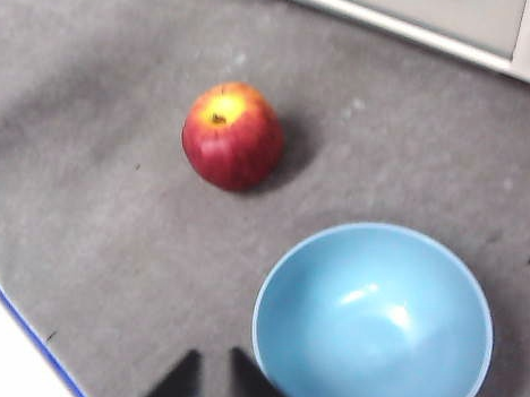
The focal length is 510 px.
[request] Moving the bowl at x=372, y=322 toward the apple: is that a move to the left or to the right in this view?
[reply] left
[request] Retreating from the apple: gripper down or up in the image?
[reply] down
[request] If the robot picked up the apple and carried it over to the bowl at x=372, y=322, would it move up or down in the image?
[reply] down
